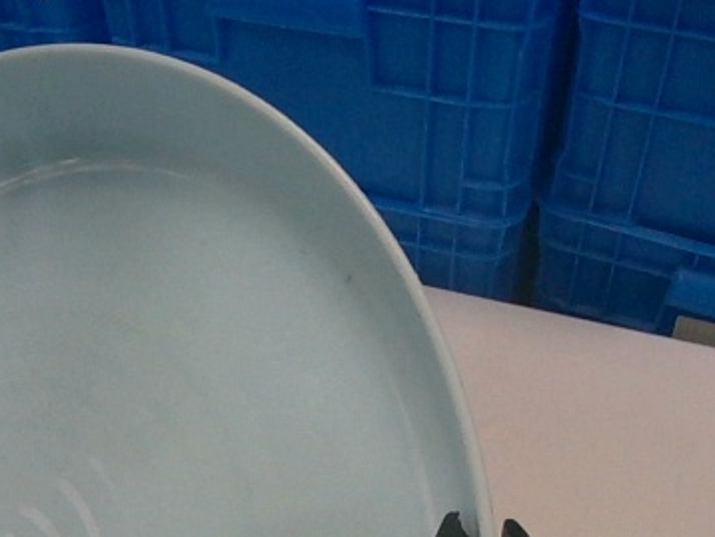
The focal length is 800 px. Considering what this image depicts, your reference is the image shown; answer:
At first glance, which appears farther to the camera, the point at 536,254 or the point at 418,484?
the point at 536,254

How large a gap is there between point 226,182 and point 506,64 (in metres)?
0.386

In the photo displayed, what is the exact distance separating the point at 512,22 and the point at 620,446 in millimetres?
249

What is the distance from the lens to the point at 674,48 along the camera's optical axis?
0.475 meters

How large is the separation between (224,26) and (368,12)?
0.104m

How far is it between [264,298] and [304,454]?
0.99 inches

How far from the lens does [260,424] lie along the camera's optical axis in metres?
0.120

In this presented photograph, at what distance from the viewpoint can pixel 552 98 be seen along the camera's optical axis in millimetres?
537

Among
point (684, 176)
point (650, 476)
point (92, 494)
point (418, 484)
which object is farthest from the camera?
point (684, 176)

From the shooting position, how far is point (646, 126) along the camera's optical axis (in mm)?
505

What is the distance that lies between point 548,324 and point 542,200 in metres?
0.089

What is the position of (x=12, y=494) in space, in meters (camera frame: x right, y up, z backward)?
(-0.058, -0.038, -0.135)

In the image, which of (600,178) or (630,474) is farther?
(600,178)

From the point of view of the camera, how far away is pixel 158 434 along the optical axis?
0.418ft

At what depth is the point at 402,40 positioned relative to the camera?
49.7 cm

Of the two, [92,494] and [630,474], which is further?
[630,474]

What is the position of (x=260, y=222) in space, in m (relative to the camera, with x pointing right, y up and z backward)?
(-0.015, 0.007, -0.127)

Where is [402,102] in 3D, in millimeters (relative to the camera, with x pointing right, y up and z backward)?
(29, 103, -519)

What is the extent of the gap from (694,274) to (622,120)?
0.114 meters

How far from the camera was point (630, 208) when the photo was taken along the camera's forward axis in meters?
0.531

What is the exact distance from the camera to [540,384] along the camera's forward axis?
48.0 cm

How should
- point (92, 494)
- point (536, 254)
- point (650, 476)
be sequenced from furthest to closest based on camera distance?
point (536, 254), point (650, 476), point (92, 494)

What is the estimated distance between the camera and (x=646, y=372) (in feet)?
1.613
